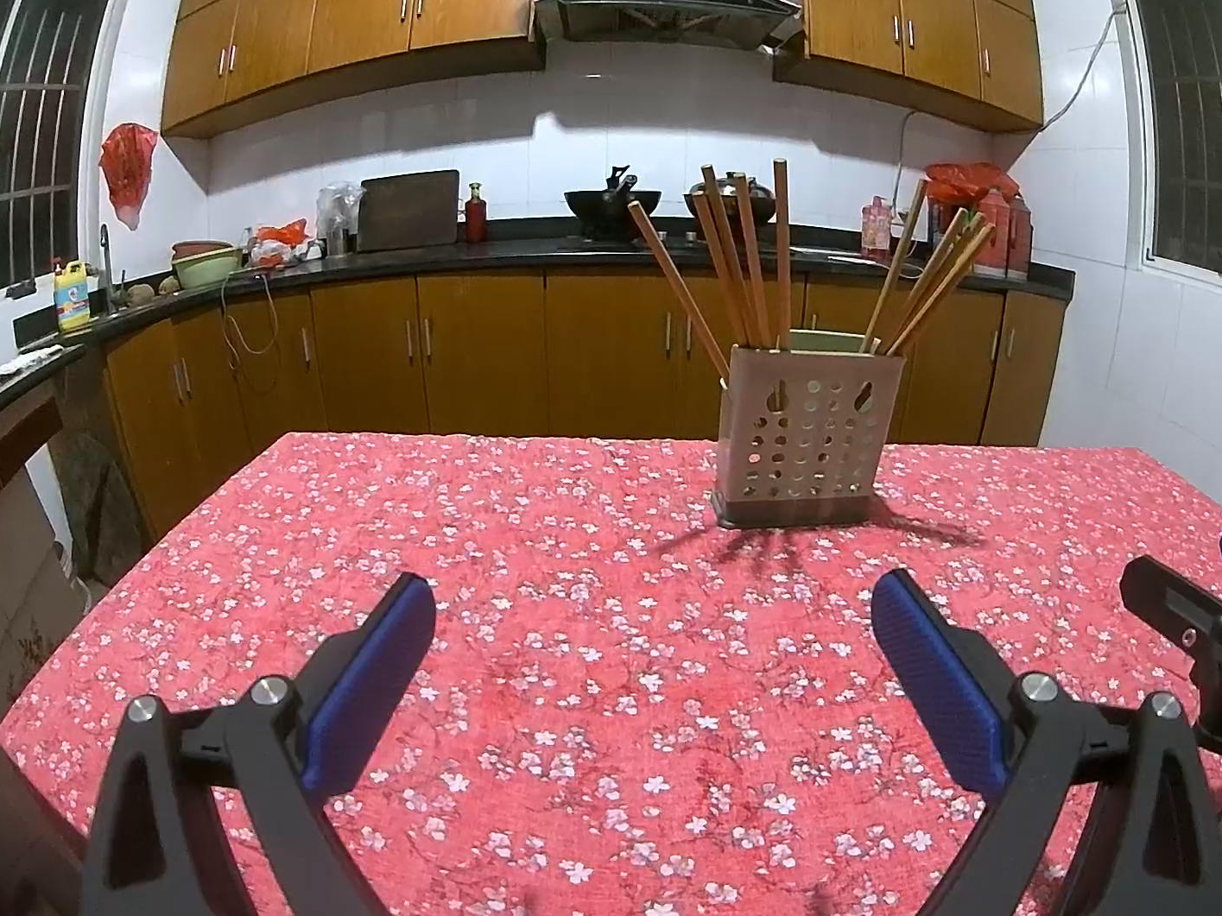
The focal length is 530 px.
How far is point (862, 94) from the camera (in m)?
1.731
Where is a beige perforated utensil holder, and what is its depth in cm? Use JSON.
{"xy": [803, 415], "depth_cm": 37.3}
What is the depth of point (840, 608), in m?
0.315
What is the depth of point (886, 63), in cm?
140.1
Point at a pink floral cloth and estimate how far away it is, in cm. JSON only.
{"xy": [655, 750], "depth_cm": 21.8}
